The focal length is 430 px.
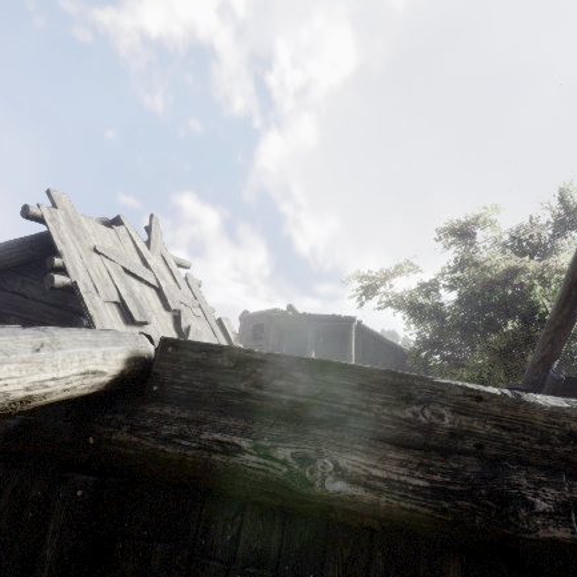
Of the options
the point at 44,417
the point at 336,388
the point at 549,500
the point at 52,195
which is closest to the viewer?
the point at 549,500

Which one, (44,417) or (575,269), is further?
(575,269)

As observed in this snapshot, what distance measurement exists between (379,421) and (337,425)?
9.1 inches

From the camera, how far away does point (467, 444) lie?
2.19m

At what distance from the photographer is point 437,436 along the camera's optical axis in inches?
87.8

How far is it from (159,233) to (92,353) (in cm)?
777

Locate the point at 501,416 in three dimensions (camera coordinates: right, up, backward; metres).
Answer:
(1.13, -0.68, -2.20)

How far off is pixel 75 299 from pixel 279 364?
7.32 m

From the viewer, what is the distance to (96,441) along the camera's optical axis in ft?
8.10

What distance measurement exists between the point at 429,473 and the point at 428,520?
0.22 meters

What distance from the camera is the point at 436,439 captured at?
2226mm

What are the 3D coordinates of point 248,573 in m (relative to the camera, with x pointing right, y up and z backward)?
(-0.21, -1.48, -2.15)

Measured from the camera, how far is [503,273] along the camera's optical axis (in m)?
10.8

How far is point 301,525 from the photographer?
2.24 meters

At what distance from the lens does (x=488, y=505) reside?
78.2 inches

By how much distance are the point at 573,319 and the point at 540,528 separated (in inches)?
275

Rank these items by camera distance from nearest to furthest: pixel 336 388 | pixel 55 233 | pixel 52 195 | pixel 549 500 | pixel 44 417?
pixel 549 500, pixel 336 388, pixel 44 417, pixel 55 233, pixel 52 195

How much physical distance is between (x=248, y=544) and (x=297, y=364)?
1.01 meters

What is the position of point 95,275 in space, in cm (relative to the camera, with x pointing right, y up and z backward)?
(-316, 20, -705)

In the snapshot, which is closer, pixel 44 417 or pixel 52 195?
pixel 44 417

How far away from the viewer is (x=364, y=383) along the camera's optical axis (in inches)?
95.5

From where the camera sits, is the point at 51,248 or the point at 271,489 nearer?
the point at 271,489

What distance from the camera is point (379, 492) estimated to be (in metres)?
2.10
